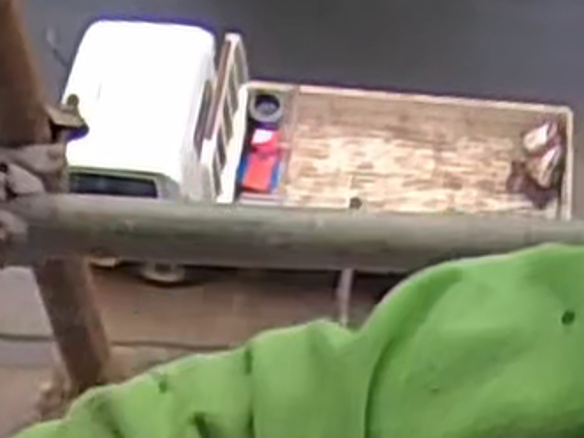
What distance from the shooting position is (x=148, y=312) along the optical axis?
118.3 centimetres

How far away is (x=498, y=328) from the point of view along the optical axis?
0.900 ft

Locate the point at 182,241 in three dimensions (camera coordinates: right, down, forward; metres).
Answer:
(-0.081, 0.017, 0.969)

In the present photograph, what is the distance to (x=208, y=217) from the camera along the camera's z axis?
0.947m

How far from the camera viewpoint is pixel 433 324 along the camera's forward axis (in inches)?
11.18

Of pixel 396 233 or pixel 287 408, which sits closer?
pixel 287 408

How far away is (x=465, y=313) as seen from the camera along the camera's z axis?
28.5cm

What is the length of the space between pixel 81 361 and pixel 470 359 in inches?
38.86

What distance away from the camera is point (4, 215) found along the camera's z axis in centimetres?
95.0

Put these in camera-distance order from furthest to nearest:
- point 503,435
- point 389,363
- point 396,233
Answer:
point 396,233
point 389,363
point 503,435

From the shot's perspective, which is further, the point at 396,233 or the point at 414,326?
the point at 396,233

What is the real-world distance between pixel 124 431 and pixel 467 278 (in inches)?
3.38

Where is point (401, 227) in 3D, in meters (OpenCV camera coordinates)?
(0.081, 0.007, 0.937)

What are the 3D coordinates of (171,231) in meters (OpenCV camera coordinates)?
(-0.088, 0.009, 0.963)

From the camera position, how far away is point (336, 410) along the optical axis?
278 mm

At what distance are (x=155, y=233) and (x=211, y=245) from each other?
0.043 meters

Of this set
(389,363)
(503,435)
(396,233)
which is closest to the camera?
(503,435)

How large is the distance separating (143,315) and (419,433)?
36.66 inches

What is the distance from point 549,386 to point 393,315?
0.161 feet

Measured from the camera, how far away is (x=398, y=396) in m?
0.274

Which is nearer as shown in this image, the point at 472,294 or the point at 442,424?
the point at 442,424

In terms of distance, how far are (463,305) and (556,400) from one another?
0.045 metres

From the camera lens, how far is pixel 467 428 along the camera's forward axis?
25.8 centimetres
